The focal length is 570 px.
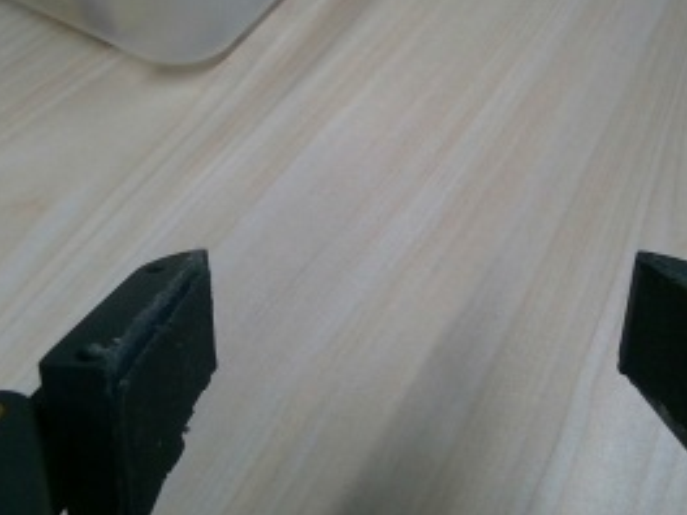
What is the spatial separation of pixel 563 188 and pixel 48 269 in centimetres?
15.7

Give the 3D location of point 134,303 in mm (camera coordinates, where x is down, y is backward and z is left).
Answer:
(6, -72, 26)

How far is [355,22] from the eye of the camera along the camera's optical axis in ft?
0.714

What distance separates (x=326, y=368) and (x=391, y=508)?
0.122ft

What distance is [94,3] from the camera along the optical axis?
17.7 centimetres

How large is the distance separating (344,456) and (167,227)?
0.269ft

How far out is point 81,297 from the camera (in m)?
0.154

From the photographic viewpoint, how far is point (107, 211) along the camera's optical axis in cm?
16.8

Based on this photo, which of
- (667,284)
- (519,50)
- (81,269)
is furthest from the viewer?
(519,50)

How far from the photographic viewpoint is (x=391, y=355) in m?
0.151

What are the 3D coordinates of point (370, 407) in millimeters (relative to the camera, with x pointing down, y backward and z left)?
(38, -143, -7)

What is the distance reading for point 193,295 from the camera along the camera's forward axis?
0.262 ft

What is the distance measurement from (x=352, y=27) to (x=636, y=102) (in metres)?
0.111

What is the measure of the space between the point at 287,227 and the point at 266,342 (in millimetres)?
36

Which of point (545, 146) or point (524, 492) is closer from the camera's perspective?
point (524, 492)

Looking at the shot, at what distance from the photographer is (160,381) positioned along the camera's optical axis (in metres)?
0.071

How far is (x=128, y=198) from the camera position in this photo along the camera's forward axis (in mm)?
170

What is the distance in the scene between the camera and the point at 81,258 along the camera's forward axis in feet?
0.525

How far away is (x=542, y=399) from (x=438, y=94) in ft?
0.365

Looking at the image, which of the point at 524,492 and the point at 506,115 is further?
the point at 506,115

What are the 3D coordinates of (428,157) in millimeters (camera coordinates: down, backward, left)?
(-33, -185, -28)

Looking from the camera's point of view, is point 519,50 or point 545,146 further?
point 519,50

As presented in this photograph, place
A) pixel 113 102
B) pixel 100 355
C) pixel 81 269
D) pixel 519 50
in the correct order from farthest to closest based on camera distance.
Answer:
pixel 519 50, pixel 113 102, pixel 81 269, pixel 100 355
